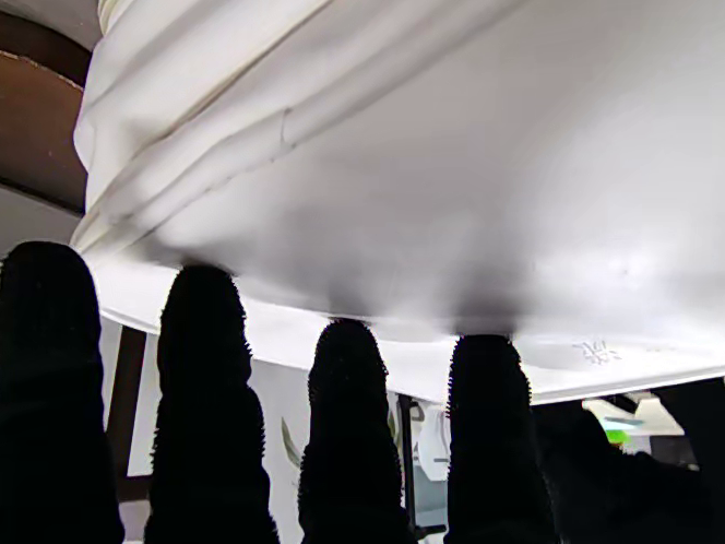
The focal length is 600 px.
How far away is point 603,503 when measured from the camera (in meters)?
0.24

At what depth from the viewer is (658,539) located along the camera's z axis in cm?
23.3

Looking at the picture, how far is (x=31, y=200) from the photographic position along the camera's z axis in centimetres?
32.2

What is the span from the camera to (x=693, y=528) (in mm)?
234

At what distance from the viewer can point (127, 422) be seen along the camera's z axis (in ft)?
1.08

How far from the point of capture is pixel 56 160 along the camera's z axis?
0.27 metres

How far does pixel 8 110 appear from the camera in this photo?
0.745 ft

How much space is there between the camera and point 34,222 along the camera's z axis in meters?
0.35
